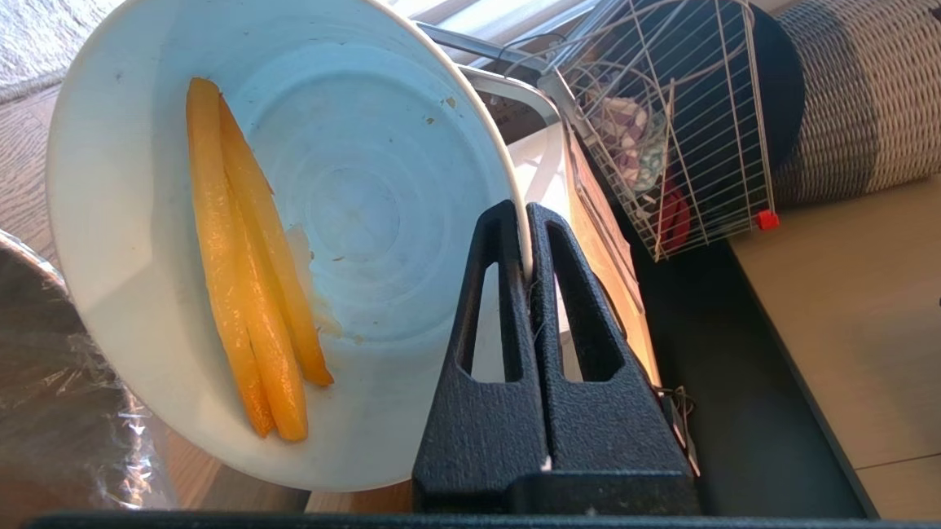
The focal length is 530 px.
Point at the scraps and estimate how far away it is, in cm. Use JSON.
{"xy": [250, 268], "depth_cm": 14.9}
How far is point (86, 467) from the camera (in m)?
0.23
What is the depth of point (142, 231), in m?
0.15
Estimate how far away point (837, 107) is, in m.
0.88
